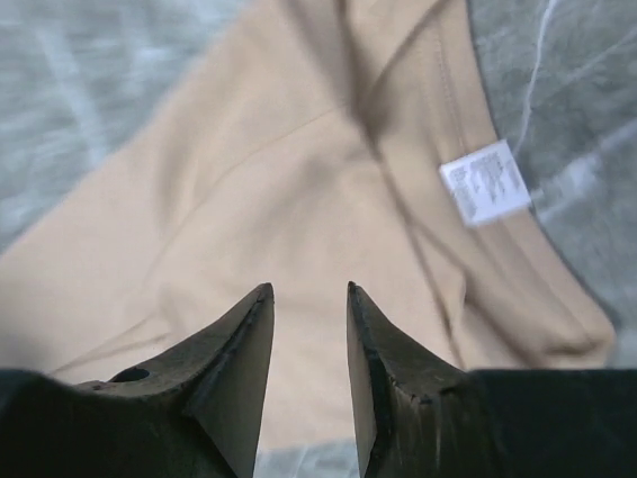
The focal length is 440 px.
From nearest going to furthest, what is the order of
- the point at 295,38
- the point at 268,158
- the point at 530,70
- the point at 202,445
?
the point at 202,445 < the point at 530,70 < the point at 295,38 < the point at 268,158

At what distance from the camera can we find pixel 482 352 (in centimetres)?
23.8

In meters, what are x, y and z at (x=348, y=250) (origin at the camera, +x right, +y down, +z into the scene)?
(0.016, 0.006, 0.243)

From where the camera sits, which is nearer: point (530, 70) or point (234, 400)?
point (234, 400)

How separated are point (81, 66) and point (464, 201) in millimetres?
228

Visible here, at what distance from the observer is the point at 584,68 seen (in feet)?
0.551

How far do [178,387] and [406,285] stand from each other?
18.5cm

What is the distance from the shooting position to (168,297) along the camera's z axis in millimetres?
313

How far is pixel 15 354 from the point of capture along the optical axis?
17.11 inches

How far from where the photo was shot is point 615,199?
0.183 meters

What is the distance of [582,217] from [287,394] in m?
0.212

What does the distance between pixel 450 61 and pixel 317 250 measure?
0.118m

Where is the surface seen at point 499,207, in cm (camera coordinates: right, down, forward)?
(8.3, -1.5, 20.2)

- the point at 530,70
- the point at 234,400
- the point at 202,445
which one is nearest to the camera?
the point at 202,445

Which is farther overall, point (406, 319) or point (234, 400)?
point (406, 319)

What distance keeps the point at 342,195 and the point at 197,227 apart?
0.331 ft

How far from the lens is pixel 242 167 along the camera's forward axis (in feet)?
0.805

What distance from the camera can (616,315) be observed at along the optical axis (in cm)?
20.3

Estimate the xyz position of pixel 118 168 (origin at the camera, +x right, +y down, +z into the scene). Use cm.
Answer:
(-12.6, -4.5, 28.0)

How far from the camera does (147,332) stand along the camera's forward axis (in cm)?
33.6

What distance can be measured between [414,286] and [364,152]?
0.250 feet

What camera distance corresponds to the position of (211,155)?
250mm

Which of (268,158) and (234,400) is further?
(268,158)
